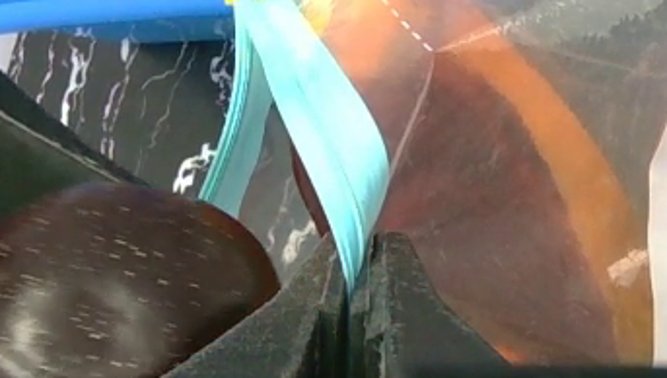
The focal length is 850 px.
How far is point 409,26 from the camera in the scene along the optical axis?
163 millimetres

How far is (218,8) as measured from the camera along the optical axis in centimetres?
37.5

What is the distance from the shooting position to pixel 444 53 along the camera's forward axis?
0.506 feet

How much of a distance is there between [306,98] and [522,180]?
4.6 cm

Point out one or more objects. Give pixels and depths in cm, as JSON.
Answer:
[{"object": "blue-teal zipper", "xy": [327, 133], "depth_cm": 13.7}]

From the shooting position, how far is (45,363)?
135 mm

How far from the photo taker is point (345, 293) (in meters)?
0.13

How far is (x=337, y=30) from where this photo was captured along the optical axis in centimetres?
17.0

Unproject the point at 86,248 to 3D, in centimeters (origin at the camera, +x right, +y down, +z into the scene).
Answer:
(-4.1, 1.0, 14.7)

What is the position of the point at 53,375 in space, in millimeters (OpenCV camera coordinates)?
(-42, 28, 134)

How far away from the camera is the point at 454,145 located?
0.500ft

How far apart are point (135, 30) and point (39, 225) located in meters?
0.41

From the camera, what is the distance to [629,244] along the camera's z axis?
6.98 inches

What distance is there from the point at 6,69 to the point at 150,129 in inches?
7.91

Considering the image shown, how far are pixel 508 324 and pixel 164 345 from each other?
6.3 cm
